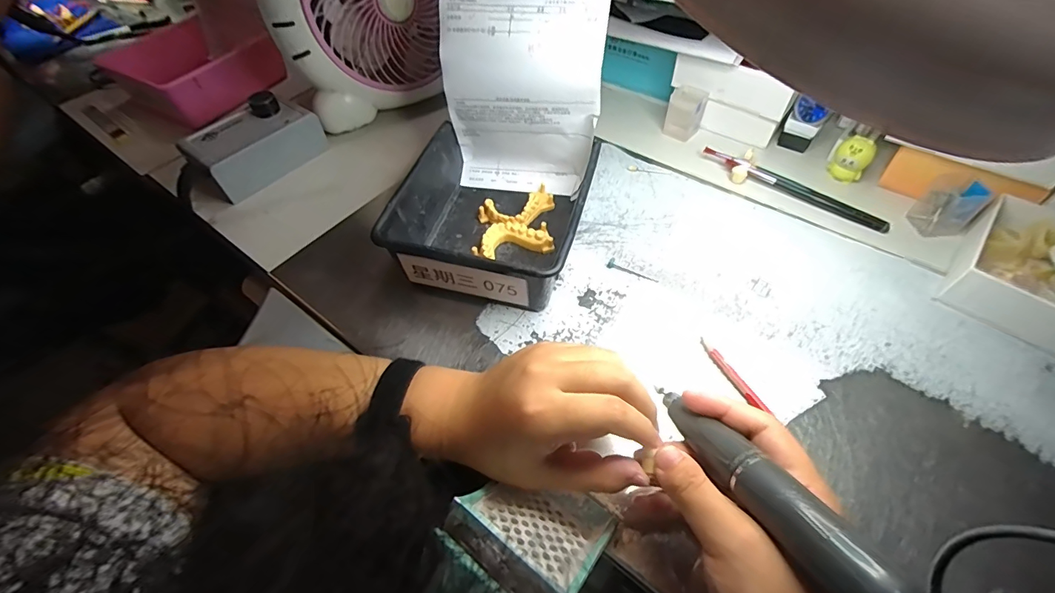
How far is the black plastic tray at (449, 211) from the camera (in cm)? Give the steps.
Edge pixels: (387, 203), (571, 247)
Real span ~ 17.7 cm
Apparent span = sqrt((571 - 387)**2 + (247 - 203)**2) = 189 px
Focal length ~ 450 px
Depth = focal length * real span / apparent span = 450 * 17.7 / 189 = 42.1 cm
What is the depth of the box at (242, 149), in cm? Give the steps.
Edge pixels: (177, 195), (314, 113)
Real span ~ 18.2 cm
Apparent span = sqrt((314 - 177)**2 + (195 - 113)**2) = 160 px
Depth = focal length * real span / apparent span = 450 * 18.2 / 160 = 51.2 cm
